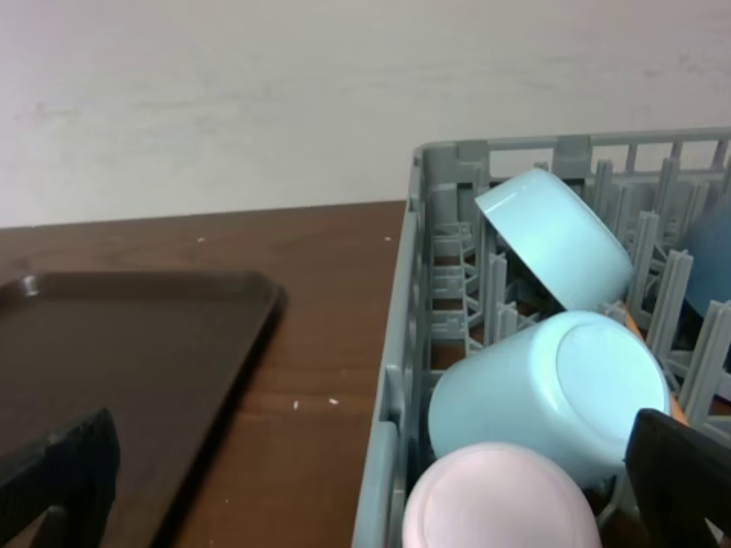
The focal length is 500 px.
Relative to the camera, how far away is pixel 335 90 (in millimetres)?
554

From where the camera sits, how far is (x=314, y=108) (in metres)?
0.565

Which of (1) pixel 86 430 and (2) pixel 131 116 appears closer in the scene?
(1) pixel 86 430

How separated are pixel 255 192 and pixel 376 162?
0.518 feet

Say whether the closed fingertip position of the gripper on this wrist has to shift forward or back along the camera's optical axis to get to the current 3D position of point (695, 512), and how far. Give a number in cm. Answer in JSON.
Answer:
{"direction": "back", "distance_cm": 2.1}

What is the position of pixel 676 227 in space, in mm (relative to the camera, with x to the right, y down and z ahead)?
(285, -43, 441)

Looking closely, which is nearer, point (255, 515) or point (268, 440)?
point (255, 515)

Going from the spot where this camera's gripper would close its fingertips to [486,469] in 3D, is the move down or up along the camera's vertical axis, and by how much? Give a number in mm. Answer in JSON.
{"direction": "down", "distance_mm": 29}

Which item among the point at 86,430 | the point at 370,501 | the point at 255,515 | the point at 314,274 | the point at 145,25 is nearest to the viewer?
the point at 86,430

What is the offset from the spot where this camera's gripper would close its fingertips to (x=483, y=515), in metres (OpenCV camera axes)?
(0.033, 0.037, 0.051)

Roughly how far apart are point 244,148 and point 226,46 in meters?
0.113

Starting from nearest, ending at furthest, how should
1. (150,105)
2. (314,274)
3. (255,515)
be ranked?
(255,515)
(314,274)
(150,105)

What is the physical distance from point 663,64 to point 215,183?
53.0 centimetres

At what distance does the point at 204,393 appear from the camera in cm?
35.6

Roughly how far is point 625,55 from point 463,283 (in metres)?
0.330

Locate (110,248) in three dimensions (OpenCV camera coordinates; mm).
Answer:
(-296, -29, 580)

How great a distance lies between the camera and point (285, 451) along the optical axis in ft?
1.009

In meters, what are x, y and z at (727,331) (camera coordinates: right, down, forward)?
(0.180, 0.028, 0.239)

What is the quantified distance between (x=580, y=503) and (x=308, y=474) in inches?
7.18

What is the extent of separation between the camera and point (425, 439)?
260mm

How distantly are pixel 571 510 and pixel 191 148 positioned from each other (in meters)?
0.573

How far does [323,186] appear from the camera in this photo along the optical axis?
613 millimetres

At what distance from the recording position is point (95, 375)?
1.261ft

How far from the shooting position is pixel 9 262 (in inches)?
22.75

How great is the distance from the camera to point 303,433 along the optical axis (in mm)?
318

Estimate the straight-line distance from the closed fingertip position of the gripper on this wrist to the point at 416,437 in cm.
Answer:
14.8

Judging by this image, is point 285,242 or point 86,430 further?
point 285,242
